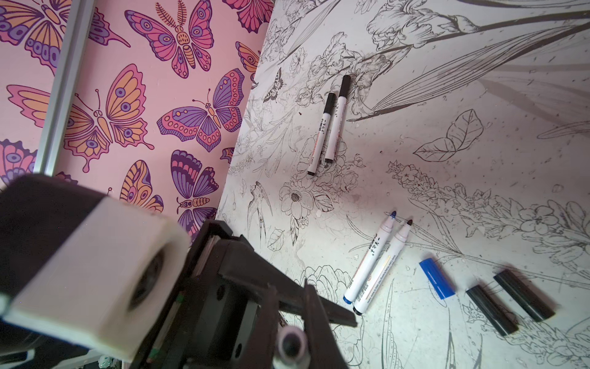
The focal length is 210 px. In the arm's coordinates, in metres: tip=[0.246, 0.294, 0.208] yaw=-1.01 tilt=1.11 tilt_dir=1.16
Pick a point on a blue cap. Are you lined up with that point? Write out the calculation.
Blue cap: at (443, 288)
Spot straight below the gripper: (287, 298)
Offset right in the image: about 0.014 m
Offset up in the image: about -0.008 m, ignoring height (the point only appears above the landing spot because of the viewpoint)
Image right, in the arm's axes = (cos(yaw), sin(yaw)) = (cos(-1.01), sin(-1.01)) = (0.532, -0.847)
Image up, in the arm's axes = (-sin(yaw), cos(yaw)) = (0.847, 0.532)
Move = offset right * image right + offset up * image up = 0.014 * (0.532, -0.847) + (-0.008) * (0.847, 0.532) = (0.001, -0.016) m
Goal = tip + move = (0.246, 0.294) + (0.001, -0.016) = (0.247, 0.278) m
Length of the move = sqrt(0.001^2 + (-0.016)^2) = 0.016 m
Lined up (within 0.02 m)? 0.016 < 0.02, so yes
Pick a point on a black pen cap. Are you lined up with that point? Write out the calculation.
Black pen cap: at (488, 306)
Spot straight below the gripper: (287, 298)
Offset right in the image: about 0.043 m
Offset up in the image: about -0.019 m
Image right, in the arm's axes = (cos(yaw), sin(yaw)) = (cos(-1.01), sin(-1.01)) = (0.532, -0.847)
Image up, in the arm's axes = (-sin(yaw), cos(yaw)) = (0.847, 0.532)
Move = offset right * image right + offset up * image up = 0.043 * (0.532, -0.847) + (-0.019) * (0.847, 0.532) = (0.007, -0.047) m
Goal = tip + move = (0.246, 0.294) + (0.007, -0.047) = (0.253, 0.247) m
Length of the move = sqrt(0.007^2 + (-0.047)^2) = 0.048 m
Lined up (within 0.02 m)? 0.048 >= 0.02, so no
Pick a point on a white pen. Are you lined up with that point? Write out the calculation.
White pen: at (324, 122)
Spot straight below the gripper: (287, 298)
Offset right in the image: about -0.102 m, ignoring height (the point only appears right of the landing spot because of the viewpoint)
Offset up in the image: about 0.226 m
Image right, in the arm's axes = (cos(yaw), sin(yaw)) = (cos(-1.01), sin(-1.01)) = (0.532, -0.847)
Image up, in the arm's axes = (-sin(yaw), cos(yaw)) = (0.847, 0.532)
Move = offset right * image right + offset up * image up = -0.102 * (0.532, -0.847) + 0.226 * (0.847, 0.532) = (0.137, 0.207) m
Goal = tip + move = (0.246, 0.294) + (0.137, 0.207) = (0.383, 0.501) m
Length of the move = sqrt(0.137^2 + 0.207^2) = 0.248 m
Lined up (within 0.02 m)? 0.248 >= 0.02, so no
